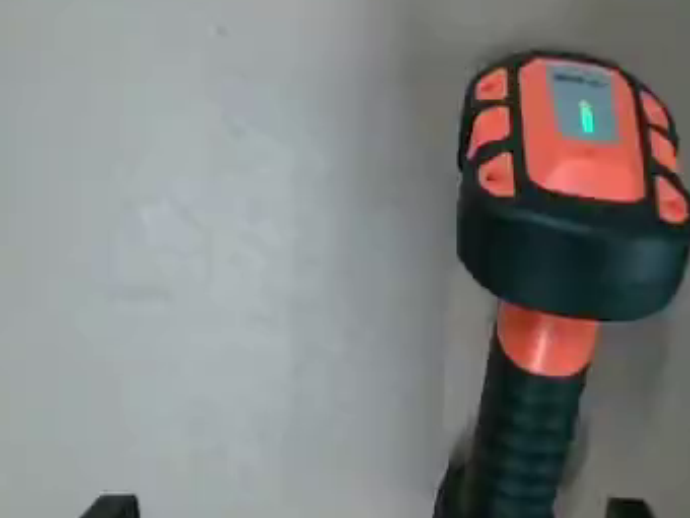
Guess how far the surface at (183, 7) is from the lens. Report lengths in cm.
About 29.5 cm.

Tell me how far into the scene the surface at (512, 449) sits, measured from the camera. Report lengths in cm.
Approximately 25.8 cm.

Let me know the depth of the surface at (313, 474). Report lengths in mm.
Depth: 344 mm.

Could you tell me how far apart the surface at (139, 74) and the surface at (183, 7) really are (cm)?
Just about 3.1 cm.

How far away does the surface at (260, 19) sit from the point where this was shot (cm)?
Looks like 29.3 cm.

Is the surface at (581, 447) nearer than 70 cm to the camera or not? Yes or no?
Yes.

